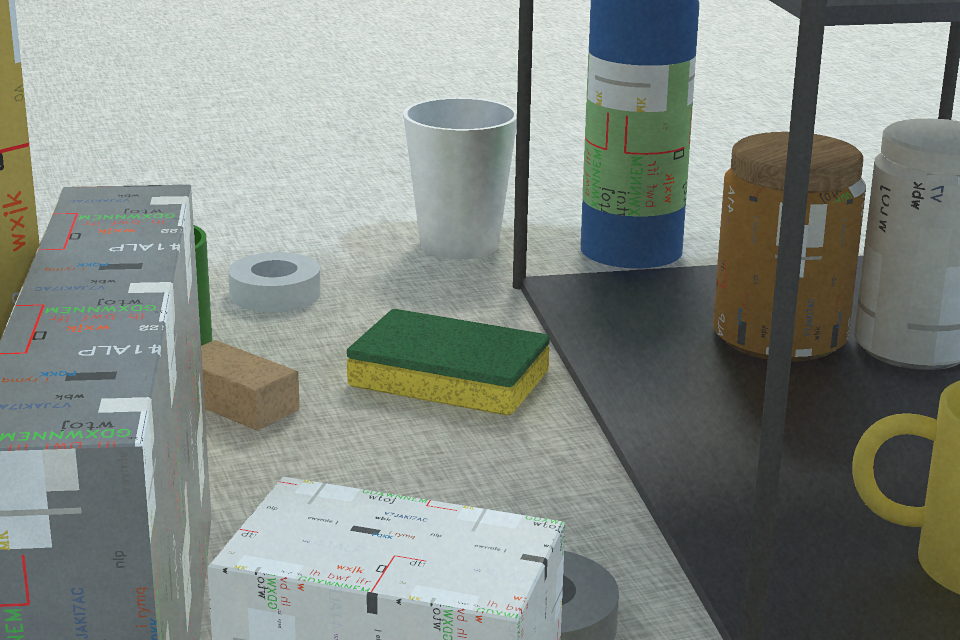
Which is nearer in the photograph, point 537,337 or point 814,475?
point 814,475

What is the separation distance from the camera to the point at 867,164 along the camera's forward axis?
1400mm

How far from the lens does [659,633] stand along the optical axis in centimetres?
75.0

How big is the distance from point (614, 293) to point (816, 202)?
188mm

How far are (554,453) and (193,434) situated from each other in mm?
245

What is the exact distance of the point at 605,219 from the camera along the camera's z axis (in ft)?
3.814

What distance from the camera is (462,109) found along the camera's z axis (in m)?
1.205

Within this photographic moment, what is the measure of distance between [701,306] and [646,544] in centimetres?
30.0

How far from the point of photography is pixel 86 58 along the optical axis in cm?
169.3

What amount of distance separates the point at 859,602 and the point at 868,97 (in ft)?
3.046

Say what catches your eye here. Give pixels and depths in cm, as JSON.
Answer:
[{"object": "cup", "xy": [460, 173], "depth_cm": 114.6}, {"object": "box", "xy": [247, 386], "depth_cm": 92.3}]

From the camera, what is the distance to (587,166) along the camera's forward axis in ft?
3.826

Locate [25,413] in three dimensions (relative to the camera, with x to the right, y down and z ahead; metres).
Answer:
(-0.153, 0.032, 0.545)

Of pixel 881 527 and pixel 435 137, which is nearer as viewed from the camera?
pixel 881 527

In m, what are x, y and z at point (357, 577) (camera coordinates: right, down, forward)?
(-0.037, 0.079, 0.494)

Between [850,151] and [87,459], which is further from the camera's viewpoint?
[850,151]

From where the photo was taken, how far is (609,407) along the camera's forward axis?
3.107 ft

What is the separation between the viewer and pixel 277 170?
136.3cm
